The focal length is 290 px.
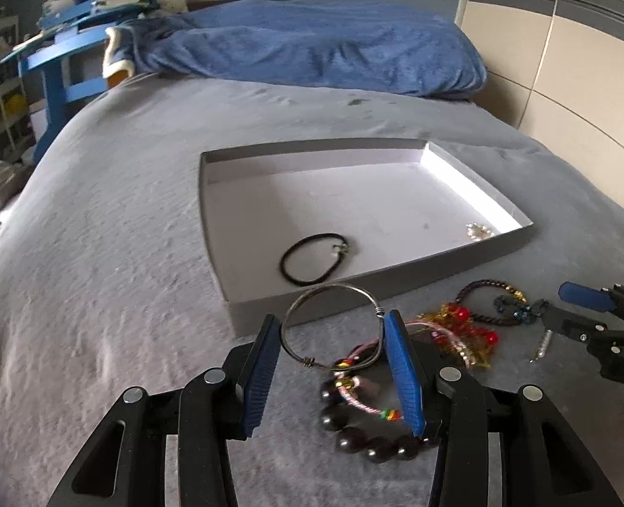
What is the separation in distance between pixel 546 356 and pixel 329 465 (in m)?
0.18

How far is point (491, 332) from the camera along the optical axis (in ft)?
0.54

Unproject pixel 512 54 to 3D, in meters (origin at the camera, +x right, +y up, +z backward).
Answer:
(1.128, 1.156, -1.045)

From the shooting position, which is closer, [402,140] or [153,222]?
[153,222]

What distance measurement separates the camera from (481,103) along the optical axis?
55.16 inches

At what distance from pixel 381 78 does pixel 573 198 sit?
710 millimetres

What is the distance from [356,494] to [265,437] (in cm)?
5.4

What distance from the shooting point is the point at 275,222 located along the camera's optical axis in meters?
0.24

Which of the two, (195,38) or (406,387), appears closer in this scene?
(406,387)

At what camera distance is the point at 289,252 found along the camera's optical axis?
0.704ft

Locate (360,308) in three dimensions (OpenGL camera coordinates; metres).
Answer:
(0.032, -0.036, -0.186)

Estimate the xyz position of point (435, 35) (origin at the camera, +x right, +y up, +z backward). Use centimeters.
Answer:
(44.0, 81.6, -76.4)

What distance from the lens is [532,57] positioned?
3.020 ft

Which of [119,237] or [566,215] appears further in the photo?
[566,215]

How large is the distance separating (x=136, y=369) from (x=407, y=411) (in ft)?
0.49

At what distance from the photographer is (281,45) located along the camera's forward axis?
739 millimetres

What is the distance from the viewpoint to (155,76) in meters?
0.65

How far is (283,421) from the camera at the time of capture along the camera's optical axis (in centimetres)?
12.9

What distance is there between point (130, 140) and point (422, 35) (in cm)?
101.7

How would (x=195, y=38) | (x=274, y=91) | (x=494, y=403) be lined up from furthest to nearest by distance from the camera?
(x=195, y=38) → (x=274, y=91) → (x=494, y=403)

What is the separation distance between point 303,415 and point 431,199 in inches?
10.14

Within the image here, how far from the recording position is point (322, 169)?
0.32 metres

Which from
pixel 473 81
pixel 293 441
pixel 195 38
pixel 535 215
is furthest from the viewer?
pixel 473 81
